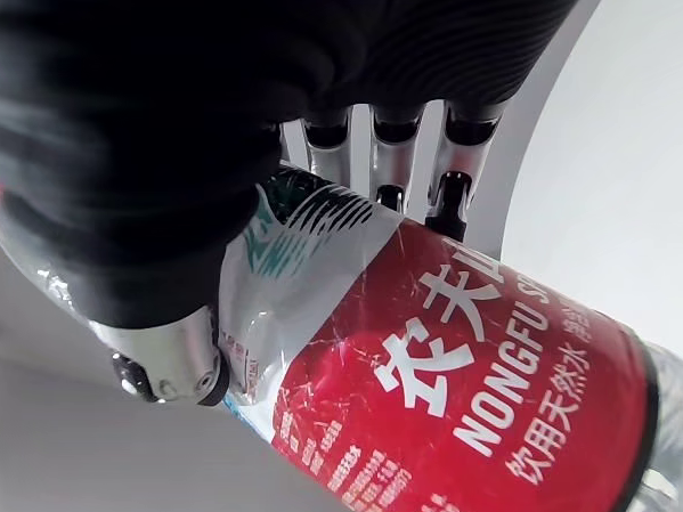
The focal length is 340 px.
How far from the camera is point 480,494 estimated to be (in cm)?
6.7

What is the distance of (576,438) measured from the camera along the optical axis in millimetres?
68

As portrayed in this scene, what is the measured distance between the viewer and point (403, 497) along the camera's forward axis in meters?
0.071

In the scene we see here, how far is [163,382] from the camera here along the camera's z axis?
79 millimetres

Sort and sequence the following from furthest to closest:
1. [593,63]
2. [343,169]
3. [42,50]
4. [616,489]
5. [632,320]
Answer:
[593,63] > [632,320] > [343,169] > [616,489] > [42,50]

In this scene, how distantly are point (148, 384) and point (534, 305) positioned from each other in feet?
0.307

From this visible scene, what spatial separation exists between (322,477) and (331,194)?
2.87 inches

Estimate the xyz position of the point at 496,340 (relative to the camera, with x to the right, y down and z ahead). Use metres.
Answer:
(0.035, 0.019, 0.077)

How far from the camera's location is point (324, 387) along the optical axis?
0.251 ft

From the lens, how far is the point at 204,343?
2.99 inches

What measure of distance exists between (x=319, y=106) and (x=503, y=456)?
0.273 feet

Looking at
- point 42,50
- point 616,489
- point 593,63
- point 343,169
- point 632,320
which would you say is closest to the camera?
point 42,50

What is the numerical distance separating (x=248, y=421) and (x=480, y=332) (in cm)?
6.4

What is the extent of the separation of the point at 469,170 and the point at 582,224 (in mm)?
310

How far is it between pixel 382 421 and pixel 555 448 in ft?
0.113

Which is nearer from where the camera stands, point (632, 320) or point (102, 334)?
point (102, 334)

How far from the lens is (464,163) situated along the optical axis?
0.130 metres

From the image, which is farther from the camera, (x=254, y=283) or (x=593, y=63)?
(x=593, y=63)

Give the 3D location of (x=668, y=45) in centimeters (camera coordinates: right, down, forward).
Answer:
(27.1, -17.5, 28.4)

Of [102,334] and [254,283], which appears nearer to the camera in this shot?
[102,334]

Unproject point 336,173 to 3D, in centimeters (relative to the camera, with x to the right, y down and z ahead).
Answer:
(-0.2, -3.3, 13.8)

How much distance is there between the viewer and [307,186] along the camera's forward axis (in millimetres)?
101

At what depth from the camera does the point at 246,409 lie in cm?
8.8
